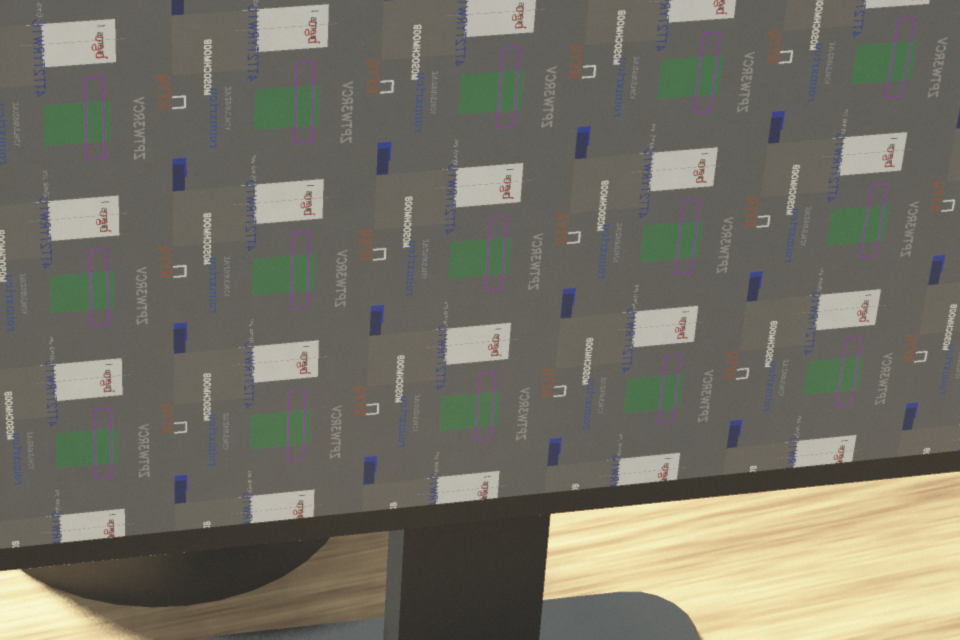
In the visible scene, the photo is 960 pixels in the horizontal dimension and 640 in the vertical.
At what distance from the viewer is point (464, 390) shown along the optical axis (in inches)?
42.71

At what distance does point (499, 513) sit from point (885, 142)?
0.20 metres

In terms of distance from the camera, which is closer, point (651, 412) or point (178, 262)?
point (178, 262)

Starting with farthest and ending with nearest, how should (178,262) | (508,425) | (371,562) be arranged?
(371,562)
(508,425)
(178,262)

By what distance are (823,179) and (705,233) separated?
4.4 cm

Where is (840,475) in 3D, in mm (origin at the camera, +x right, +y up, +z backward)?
(133, -57, -1150)

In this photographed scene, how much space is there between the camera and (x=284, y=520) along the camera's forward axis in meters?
1.10

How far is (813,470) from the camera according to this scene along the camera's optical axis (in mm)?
1146

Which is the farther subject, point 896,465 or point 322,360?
point 896,465

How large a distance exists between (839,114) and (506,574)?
22.7 centimetres

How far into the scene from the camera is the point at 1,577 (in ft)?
4.22

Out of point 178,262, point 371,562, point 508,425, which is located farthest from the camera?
point 371,562

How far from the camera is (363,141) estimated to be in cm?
101.0

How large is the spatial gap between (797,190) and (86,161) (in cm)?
24.4

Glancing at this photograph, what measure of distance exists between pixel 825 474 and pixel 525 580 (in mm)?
118

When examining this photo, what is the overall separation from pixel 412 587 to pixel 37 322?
0.20 meters

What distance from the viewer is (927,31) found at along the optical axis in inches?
40.64

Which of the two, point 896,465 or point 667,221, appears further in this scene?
point 896,465

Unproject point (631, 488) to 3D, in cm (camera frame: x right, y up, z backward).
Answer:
(5.5, -6.1, -113.1)

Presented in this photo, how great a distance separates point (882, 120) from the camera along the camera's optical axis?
1051 mm

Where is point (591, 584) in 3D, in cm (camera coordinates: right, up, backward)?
(4.7, -11.1, -130.3)

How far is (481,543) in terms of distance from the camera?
1145mm

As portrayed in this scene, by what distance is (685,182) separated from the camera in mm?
1049
